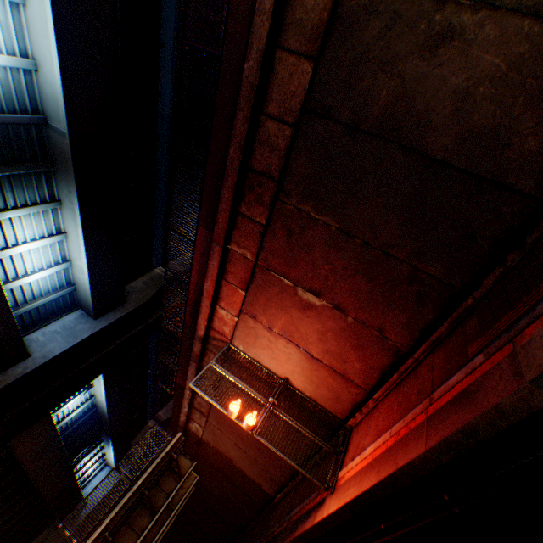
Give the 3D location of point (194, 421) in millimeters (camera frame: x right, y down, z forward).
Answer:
(-4037, 7873, 14273)

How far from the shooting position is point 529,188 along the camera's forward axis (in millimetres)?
4492

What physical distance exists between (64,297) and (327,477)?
16274 mm

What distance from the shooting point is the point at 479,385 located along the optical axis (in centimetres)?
396

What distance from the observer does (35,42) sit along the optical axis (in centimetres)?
915

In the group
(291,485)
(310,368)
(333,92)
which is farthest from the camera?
(291,485)

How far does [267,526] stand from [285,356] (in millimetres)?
9326

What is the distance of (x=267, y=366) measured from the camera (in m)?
9.62

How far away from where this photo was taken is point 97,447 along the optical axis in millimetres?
27000

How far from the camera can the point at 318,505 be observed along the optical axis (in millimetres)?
7543

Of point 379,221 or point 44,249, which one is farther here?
point 44,249

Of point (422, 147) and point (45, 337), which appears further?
point (45, 337)

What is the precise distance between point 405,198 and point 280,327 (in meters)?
5.07

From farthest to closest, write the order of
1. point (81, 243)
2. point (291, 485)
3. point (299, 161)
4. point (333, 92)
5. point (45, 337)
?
point (45, 337)
point (81, 243)
point (291, 485)
point (299, 161)
point (333, 92)

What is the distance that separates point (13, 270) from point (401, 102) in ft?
54.0

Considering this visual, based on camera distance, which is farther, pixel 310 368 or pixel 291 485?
pixel 291 485

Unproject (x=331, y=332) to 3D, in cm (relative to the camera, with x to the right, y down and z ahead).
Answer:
(169, 171, 766)

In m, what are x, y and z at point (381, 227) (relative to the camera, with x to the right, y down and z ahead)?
(2.37, -0.94, 5.85)

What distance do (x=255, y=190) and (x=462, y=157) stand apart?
431 centimetres

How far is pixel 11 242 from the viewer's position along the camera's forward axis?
39.1ft

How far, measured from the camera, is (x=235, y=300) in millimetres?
8945

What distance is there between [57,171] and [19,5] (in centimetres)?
531

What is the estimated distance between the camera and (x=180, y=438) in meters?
15.3
